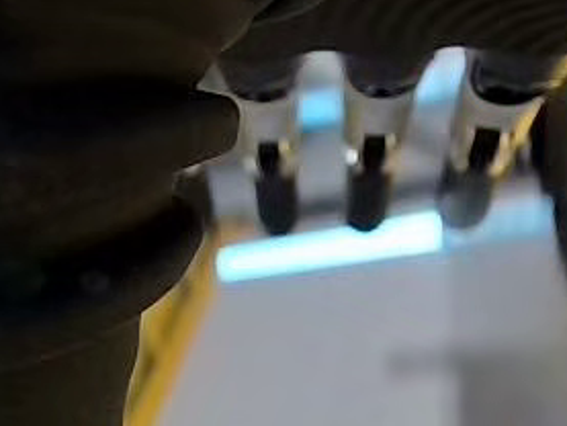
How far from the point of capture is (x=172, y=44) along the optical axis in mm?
61

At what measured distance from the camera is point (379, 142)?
168 millimetres

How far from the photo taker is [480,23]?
8.7 cm

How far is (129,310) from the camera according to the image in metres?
0.066

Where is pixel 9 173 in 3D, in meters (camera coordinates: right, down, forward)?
(-0.022, -0.003, 0.052)

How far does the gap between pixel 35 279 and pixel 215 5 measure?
3.1 centimetres

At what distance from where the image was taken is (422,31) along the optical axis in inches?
3.52

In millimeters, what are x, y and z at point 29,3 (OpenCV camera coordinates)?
(-19, -15, 48)

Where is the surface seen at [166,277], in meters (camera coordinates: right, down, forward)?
(-0.013, 0.007, 0.070)

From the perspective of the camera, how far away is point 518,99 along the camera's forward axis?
0.402 feet

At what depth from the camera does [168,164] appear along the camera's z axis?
0.218 feet

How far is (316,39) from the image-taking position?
9.1cm

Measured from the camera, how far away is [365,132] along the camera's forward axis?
6.40 inches
